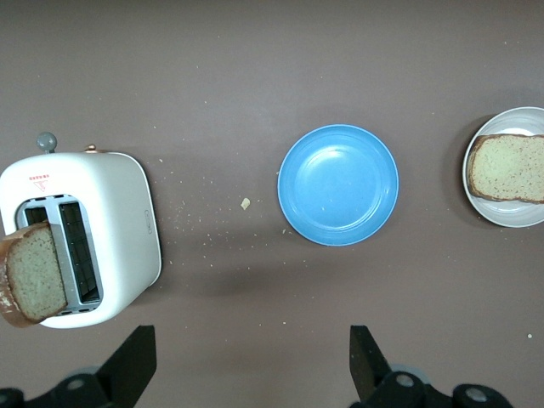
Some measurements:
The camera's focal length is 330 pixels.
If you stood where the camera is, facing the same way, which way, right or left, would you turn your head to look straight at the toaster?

left

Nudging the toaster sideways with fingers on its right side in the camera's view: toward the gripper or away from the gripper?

away from the gripper

